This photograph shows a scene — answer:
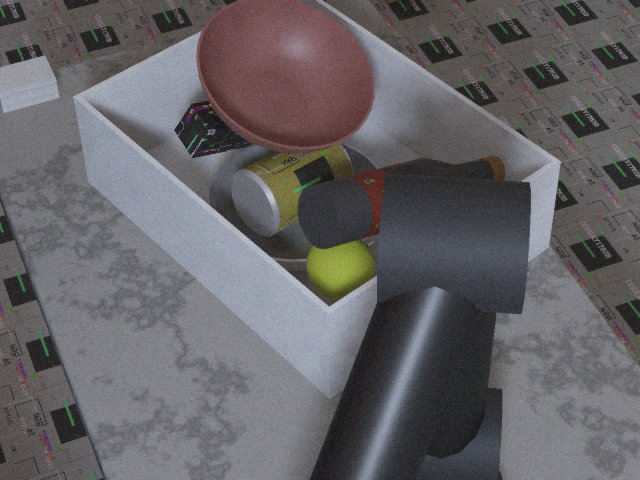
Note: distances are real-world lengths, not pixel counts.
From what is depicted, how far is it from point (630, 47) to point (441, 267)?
7.060 feet

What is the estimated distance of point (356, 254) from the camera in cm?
136.9

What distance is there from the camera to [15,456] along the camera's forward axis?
7.519 feet

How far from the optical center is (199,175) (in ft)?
5.202

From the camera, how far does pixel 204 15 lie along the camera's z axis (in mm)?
3095

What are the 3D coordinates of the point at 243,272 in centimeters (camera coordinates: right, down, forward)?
(-7.3, 3.1, 138.3)

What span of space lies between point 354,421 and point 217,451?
37.3cm

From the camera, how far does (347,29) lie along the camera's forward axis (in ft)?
5.216

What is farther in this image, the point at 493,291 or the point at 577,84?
the point at 577,84

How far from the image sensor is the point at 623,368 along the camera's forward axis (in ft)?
4.562

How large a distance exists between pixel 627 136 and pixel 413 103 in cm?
133.8

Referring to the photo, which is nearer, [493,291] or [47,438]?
[493,291]

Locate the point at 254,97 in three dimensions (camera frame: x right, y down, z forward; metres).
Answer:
(-0.068, -0.148, 1.513)

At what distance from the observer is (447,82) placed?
2926 millimetres

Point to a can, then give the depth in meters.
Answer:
[282, 185], 1.450 meters

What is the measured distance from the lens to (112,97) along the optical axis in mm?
1531

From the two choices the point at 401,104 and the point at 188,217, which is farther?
the point at 401,104

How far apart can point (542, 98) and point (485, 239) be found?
6.496ft
